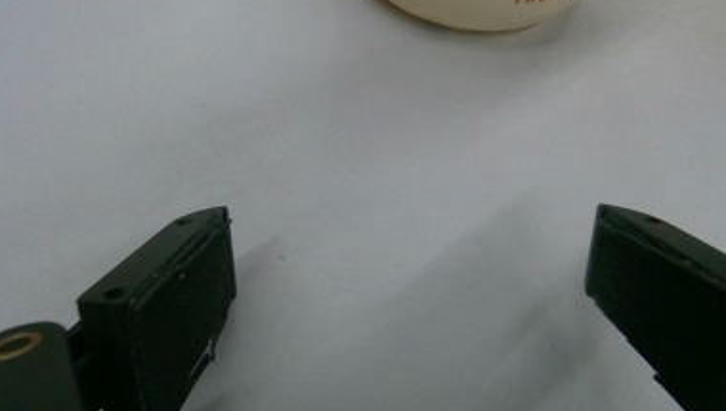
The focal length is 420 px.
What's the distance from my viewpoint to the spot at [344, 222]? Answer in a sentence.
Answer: That's 118 millimetres.
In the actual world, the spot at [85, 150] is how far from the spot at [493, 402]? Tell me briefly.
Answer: Just about 133 millimetres.
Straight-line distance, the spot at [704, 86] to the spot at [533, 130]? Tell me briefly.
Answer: About 74 millimetres, straight-line.
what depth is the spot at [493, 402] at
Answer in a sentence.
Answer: It's roughly 98 millimetres from the lens.
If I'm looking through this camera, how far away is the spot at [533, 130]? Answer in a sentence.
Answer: It's 137 millimetres away.
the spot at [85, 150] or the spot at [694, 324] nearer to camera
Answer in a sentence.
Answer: The spot at [694, 324] is nearer the lens.
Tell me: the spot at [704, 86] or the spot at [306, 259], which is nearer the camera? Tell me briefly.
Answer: Should be the spot at [306, 259].
